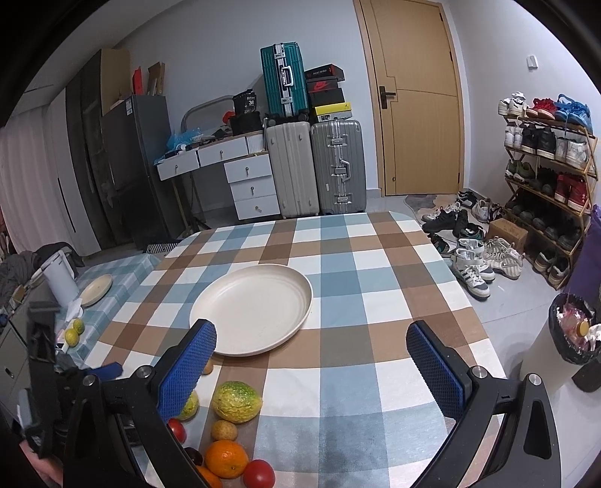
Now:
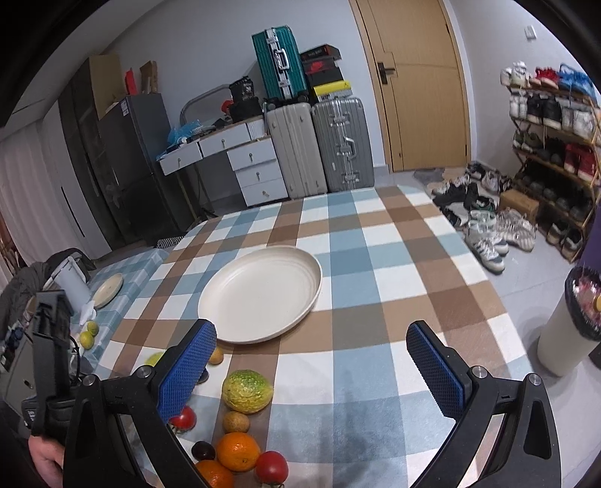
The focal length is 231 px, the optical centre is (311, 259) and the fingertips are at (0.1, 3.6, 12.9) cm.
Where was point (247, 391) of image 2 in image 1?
[237, 401]
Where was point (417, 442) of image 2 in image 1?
[399, 455]
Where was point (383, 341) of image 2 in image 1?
[368, 360]
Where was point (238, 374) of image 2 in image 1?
[229, 385]
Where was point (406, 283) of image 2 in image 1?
[393, 307]
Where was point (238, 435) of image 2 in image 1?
[227, 443]
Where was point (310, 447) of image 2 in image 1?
[296, 457]
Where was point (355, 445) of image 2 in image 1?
[339, 456]
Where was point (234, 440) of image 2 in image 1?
[223, 448]
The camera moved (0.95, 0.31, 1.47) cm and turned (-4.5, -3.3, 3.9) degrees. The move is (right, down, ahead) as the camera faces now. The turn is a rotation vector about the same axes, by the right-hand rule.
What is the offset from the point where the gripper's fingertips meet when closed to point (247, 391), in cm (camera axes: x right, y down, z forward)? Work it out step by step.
In image 1: (237, 401)
Lens distortion: too large to triangulate
Depth by eye: about 20.4 cm
Right of the camera: about -6.7 cm
Down from the camera: about 13.8 cm
Offset = (right, down, depth) - fingertips = (-6.7, 13.8, 20.4) - (0.1, 3.6, 12.9) = (-6.8, 10.2, 7.5) cm
Is that point where the fingertips would close? no
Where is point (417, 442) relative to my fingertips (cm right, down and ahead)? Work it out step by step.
In image 1: (399, 455)
Lens distortion: too large to triangulate
Depth by eye: about 15.2 cm
Right of the camera: about 10.3 cm
Down from the camera: about 17.8 cm
Offset = (right, down, depth) - fingertips = (10.3, 17.8, 15.2) - (0.1, 3.6, 12.9) = (10.2, 14.2, 2.3) cm
Is that point where the fingertips would close? no
